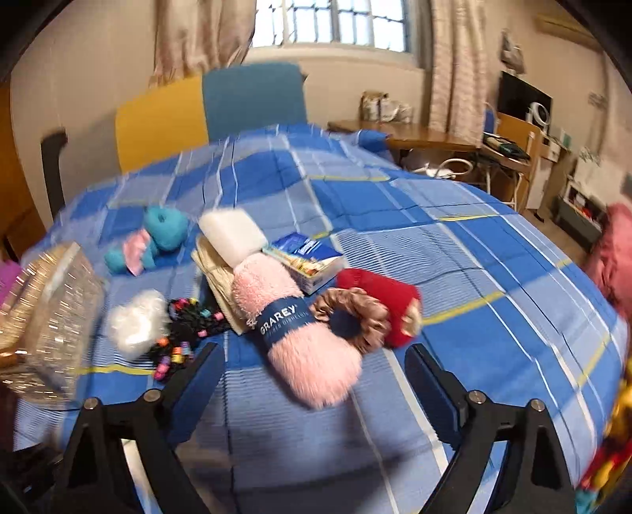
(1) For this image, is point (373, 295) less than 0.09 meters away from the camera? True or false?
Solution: False.
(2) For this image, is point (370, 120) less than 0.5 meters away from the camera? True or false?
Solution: False.
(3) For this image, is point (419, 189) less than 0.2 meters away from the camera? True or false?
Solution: False.
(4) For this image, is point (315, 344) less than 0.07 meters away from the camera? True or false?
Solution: False.
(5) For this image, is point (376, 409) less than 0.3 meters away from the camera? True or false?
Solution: True.
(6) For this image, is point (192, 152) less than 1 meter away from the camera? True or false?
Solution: True.
